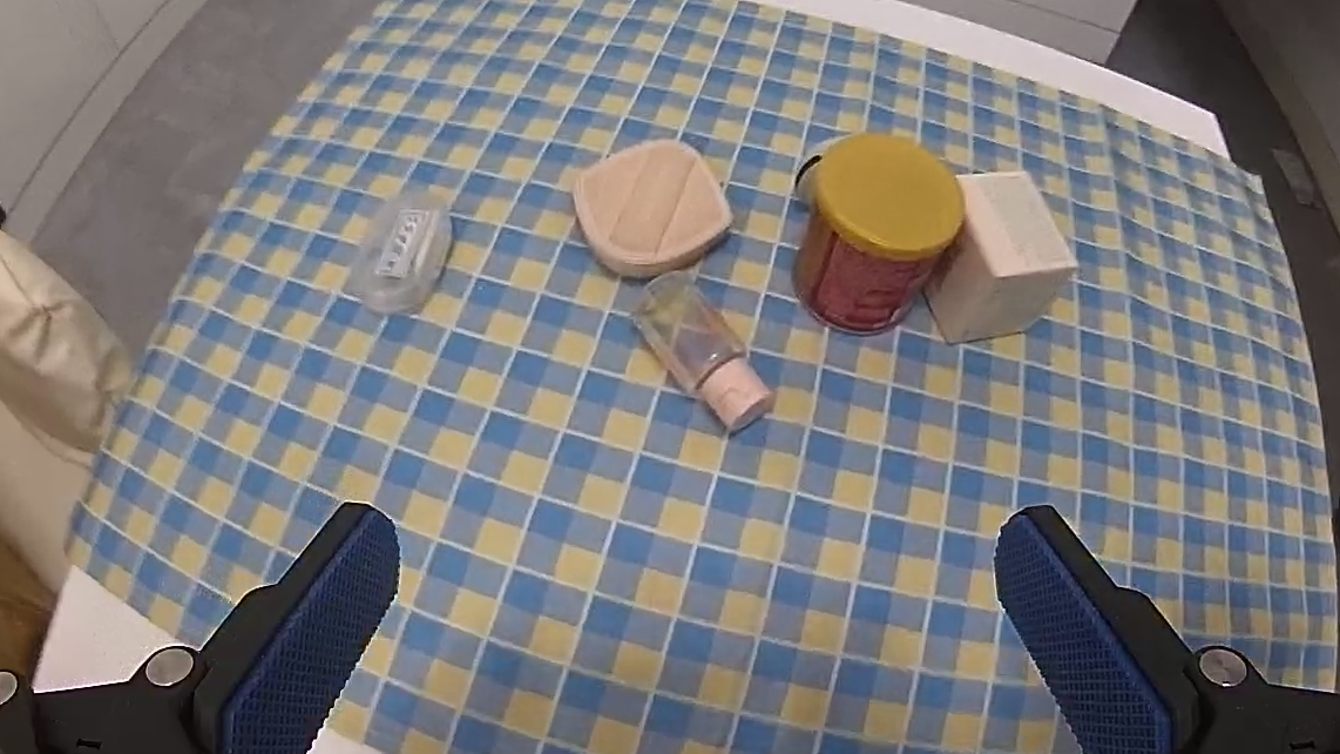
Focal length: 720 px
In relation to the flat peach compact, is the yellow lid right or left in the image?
right

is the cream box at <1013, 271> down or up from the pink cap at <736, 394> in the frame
up

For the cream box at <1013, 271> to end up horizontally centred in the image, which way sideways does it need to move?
left

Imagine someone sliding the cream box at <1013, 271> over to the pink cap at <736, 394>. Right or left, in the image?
left

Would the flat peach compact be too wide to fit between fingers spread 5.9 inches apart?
nope

